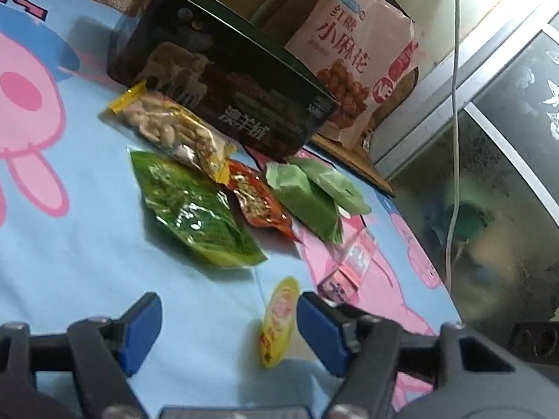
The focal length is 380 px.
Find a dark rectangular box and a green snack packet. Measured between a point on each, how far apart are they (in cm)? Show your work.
Dark rectangular box: pixel (193, 49), depth ≈ 27.4 cm
Green snack packet: pixel (333, 181), depth ≈ 31.4 cm
Difference in the image plane ≈ 15.1 cm
Depth difference = 31.4 - 27.4 = 4.0 cm
Distance = √(difference in the image plane² + depth difference²) = √(15.1² + 4.0²) = 15.6 cm
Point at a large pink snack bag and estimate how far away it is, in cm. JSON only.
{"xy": [355, 42], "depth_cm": 48.9}
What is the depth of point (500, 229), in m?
0.596
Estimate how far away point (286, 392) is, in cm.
18.4
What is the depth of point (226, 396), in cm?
15.9
